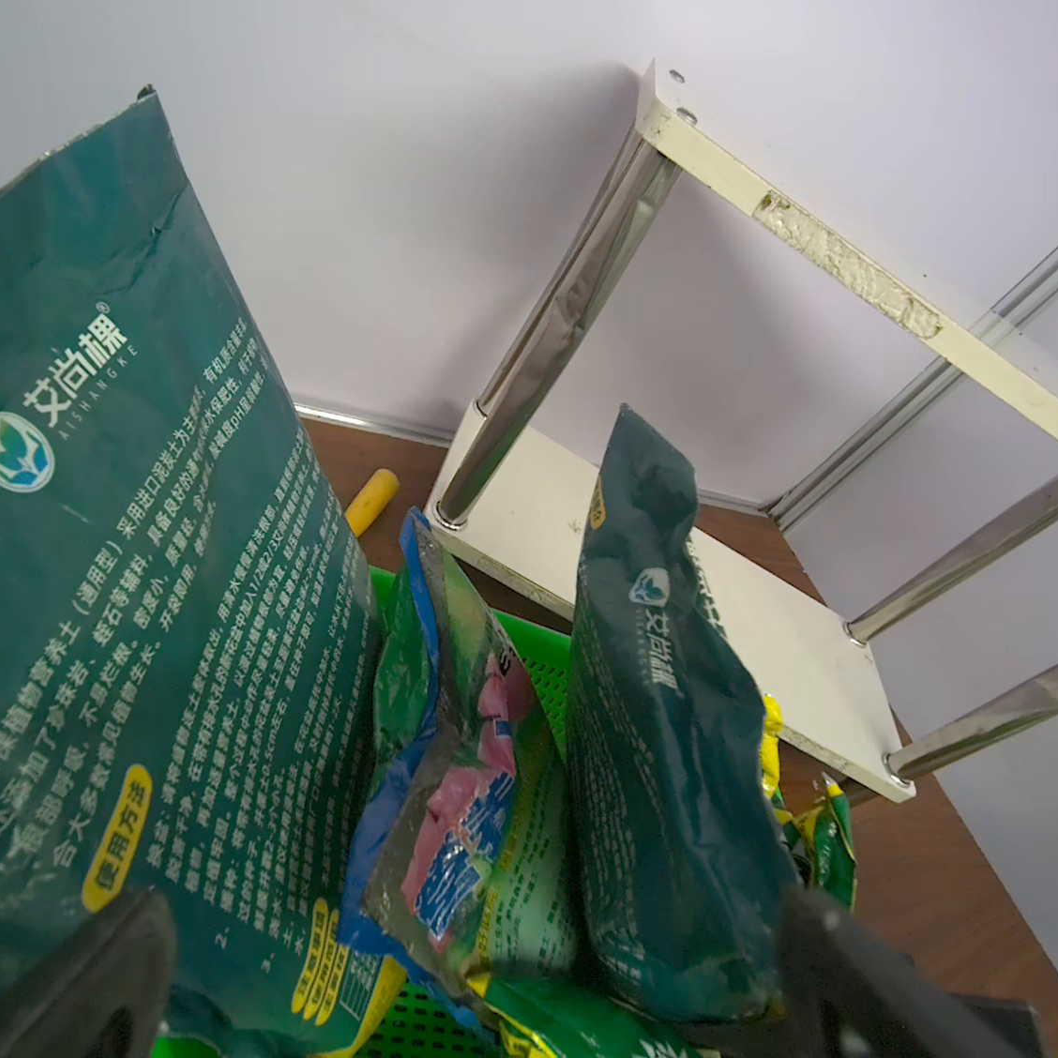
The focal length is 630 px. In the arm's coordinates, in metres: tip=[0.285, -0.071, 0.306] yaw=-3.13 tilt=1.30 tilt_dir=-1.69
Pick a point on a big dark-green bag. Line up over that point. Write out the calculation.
Big dark-green bag: pixel (2, 566)
Going straight down, the gripper lands at: (270, 1042)
Error right in the image ~ -0.088 m
Error up in the image ~ 0.055 m
Image right, in the arm's axes = (cos(yaw), sin(yaw)) = (cos(-3.13), sin(-3.13)) = (-1.000, -0.012)
Image up, in the arm's axes = (-sin(yaw), cos(yaw)) = (0.012, -1.000)
Move = error right * image right + error up * image up = -0.088 * (-1.000, -0.012) + 0.055 * (0.012, -1.000) = (0.089, -0.054) m
New position = tip + move = (0.285, -0.071) + (0.089, -0.054) = (0.374, -0.125) m
Distance to move = sqrt(0.089**2 + (-0.054)**2) = 0.104 m
Lined up before moving (within 0.02 m)? 0.104 >= 0.02, so no
